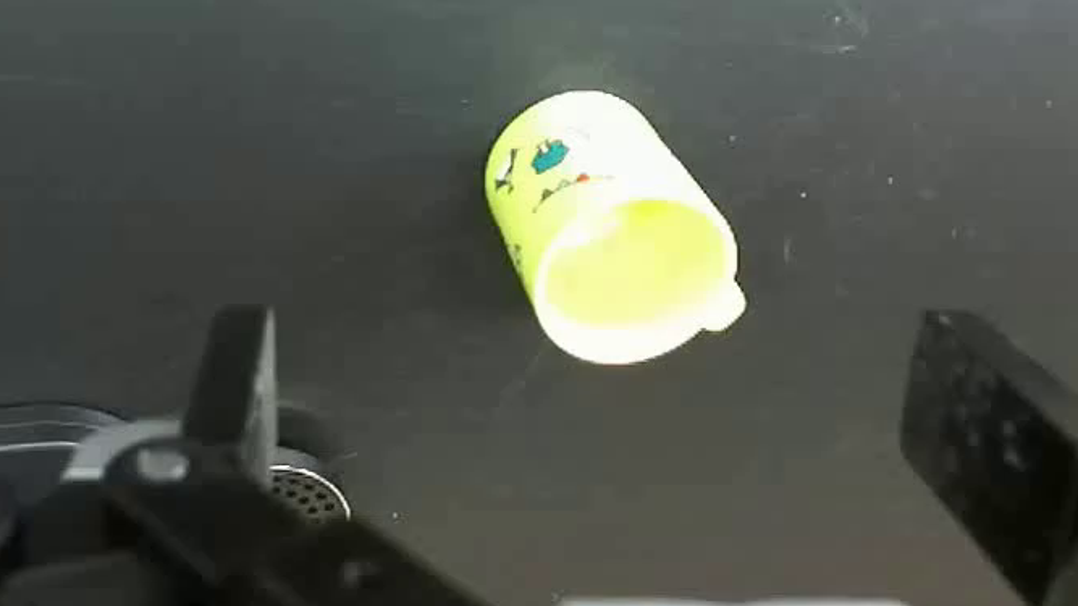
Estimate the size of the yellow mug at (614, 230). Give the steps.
Actual size ≈ 12.5 cm
Opposite edges: (553, 95), (669, 350)
Apparent size = sqrt((669 - 553)^2 + (350 - 95)^2) = 280 px
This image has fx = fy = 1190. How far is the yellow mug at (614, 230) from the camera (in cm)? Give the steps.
Depth = focal length * actual size / apparent size = 1190 * 12.5 / 280 = 53.1 cm
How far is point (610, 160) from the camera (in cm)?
49.1
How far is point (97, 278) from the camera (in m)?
0.563
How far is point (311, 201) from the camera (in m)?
0.559
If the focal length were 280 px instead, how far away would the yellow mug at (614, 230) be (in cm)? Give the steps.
Depth = focal length * actual size / apparent size = 280 * 12.5 / 280 = 12.5 cm
